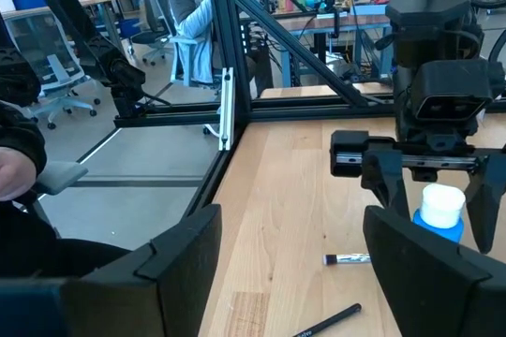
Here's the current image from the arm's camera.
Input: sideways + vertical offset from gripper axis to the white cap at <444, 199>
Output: Right: 11.3 cm; down: 4.1 cm
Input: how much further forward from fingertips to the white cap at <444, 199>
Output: 9.5 cm
